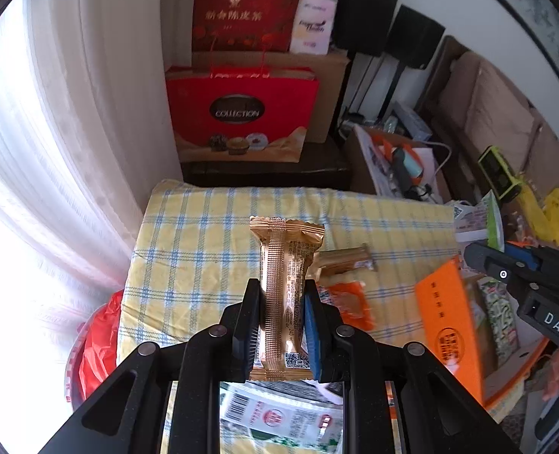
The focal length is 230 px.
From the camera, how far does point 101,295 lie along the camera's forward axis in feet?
1.14

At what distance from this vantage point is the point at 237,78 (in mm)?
379

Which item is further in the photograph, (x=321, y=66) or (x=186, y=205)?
(x=321, y=66)

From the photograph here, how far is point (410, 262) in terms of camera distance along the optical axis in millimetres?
268

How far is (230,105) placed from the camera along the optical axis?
430 millimetres

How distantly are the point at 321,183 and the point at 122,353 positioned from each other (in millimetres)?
587

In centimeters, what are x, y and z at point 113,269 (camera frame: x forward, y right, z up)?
(30.9, -27.2, -7.0)

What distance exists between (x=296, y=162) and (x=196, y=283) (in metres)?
0.46

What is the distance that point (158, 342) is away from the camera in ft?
0.61

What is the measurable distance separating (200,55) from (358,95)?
70.0 centimetres

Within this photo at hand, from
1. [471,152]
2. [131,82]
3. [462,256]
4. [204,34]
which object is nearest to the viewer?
[462,256]

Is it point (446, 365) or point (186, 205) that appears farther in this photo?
point (186, 205)

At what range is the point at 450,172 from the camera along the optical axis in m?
0.63

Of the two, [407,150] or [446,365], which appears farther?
[407,150]

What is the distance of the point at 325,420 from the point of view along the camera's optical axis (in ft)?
0.50

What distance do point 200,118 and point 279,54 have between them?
0.23 metres

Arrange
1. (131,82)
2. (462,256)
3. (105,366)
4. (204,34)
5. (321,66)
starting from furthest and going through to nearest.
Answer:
(321,66) → (204,34) → (105,366) → (131,82) → (462,256)

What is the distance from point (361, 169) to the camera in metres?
0.59

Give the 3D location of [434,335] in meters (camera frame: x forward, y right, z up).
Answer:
(0.199, 0.173, -0.122)

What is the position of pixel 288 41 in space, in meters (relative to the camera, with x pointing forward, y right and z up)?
(0.414, 0.020, 0.428)

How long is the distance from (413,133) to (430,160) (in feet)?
0.53

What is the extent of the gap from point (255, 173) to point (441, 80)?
36.04 inches

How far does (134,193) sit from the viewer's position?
0.26 m
